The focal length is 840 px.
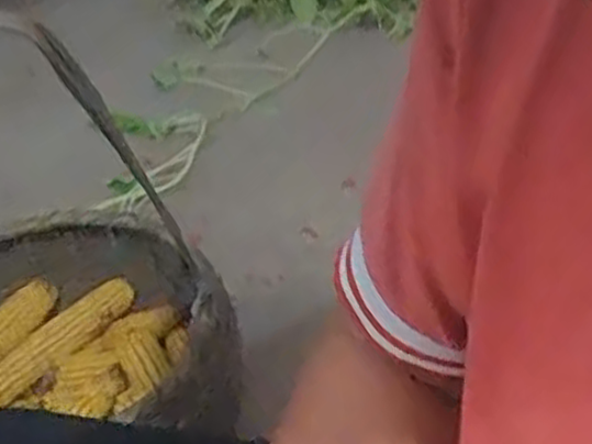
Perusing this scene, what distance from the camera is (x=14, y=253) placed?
0.981 m

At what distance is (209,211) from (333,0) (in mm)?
895

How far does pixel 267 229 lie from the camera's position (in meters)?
1.471

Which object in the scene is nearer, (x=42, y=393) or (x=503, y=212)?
(x=503, y=212)

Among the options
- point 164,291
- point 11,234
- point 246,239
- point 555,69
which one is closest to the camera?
point 555,69

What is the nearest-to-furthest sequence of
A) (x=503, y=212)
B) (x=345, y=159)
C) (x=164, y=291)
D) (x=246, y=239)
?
(x=503, y=212), (x=164, y=291), (x=246, y=239), (x=345, y=159)

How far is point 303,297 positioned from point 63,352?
16.12 inches

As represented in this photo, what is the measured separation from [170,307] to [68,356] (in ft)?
0.481

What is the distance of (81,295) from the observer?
1051 millimetres

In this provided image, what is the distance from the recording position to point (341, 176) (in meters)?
1.650

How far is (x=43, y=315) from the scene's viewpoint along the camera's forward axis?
3.421ft

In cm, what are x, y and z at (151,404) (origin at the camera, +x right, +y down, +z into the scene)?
(-12.9, 16.3, 74.5)

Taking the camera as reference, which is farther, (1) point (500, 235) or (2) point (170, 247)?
(2) point (170, 247)

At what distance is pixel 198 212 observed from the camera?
4.977 feet

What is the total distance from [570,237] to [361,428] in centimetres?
15.7

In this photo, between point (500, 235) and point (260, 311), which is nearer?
point (500, 235)

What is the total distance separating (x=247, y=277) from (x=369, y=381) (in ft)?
3.216

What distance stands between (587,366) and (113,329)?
0.855m

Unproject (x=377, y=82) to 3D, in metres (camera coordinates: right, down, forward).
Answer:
(0.183, -0.313, 1.881)

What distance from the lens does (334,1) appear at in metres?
2.173

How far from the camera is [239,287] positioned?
132.4cm

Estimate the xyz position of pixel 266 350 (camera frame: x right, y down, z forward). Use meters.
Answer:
(-0.042, 0.180, 1.174)

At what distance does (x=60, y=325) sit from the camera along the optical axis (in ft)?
3.427
